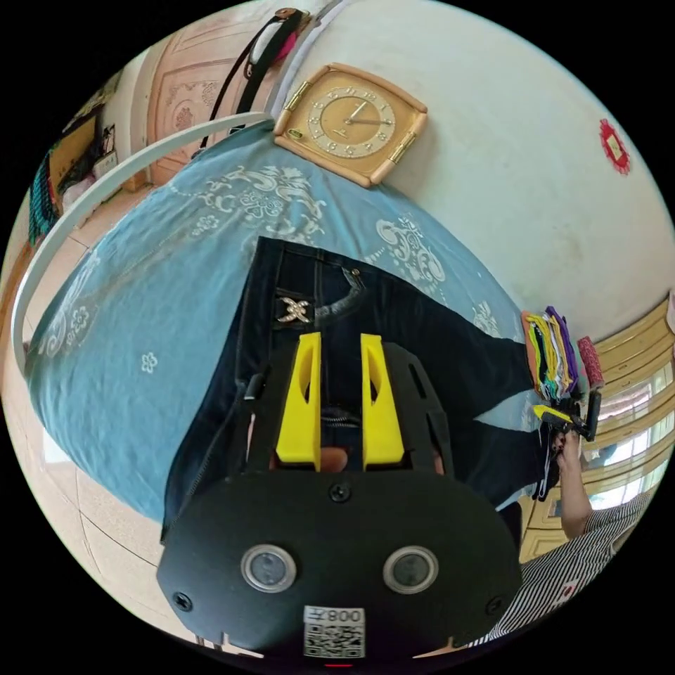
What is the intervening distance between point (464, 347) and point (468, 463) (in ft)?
1.187

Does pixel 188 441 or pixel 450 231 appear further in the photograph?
pixel 450 231

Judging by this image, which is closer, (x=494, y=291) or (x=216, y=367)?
(x=216, y=367)

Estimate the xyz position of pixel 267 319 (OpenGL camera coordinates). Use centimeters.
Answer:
(-12.5, 4.3, -32.9)

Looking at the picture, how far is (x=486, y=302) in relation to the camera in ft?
2.772

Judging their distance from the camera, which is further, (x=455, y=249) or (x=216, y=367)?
(x=455, y=249)

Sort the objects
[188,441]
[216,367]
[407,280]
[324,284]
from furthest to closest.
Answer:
[407,280]
[324,284]
[216,367]
[188,441]

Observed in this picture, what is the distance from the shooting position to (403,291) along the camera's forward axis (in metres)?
0.504

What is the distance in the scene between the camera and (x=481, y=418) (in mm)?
534

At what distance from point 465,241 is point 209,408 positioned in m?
1.381

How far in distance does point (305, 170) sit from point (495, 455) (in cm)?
123.6

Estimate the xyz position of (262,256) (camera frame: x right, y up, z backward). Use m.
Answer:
(-0.153, 0.174, -0.354)

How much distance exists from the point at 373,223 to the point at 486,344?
642mm

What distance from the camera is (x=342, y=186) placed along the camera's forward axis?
60.9 cm

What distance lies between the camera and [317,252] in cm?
41.5

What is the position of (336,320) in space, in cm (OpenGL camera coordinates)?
(-0.7, 4.7, -38.7)

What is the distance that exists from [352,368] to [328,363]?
4.9 cm

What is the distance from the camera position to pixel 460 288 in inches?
28.79

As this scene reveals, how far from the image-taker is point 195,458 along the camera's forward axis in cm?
20.7

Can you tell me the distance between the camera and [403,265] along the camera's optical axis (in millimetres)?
595

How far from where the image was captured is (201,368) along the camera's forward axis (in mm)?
270

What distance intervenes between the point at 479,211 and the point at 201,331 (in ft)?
4.259

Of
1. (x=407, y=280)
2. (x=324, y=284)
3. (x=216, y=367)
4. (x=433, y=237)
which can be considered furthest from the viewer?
(x=433, y=237)
